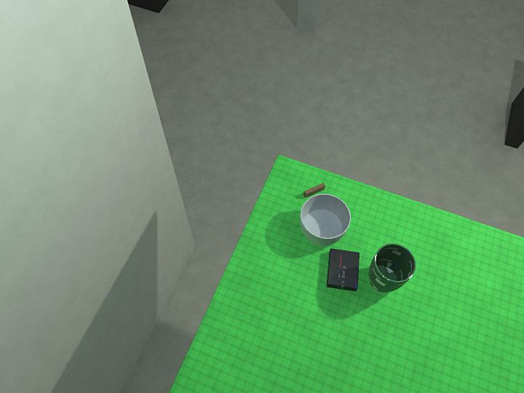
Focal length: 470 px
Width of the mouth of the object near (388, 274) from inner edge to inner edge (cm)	7.6
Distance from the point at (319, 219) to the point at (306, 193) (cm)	7.0
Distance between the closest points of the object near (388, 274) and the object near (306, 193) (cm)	21.3
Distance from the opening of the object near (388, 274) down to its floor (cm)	9.7
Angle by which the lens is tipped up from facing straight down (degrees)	29
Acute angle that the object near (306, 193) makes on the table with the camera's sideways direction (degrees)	27
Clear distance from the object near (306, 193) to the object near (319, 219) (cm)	3.5
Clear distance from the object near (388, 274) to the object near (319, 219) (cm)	7.9
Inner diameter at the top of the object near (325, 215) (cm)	10.5
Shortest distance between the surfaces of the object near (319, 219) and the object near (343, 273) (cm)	0.8
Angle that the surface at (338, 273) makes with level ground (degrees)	0
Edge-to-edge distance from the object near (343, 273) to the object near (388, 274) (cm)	2.1
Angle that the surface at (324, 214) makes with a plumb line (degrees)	89
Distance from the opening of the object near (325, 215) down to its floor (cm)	5.7
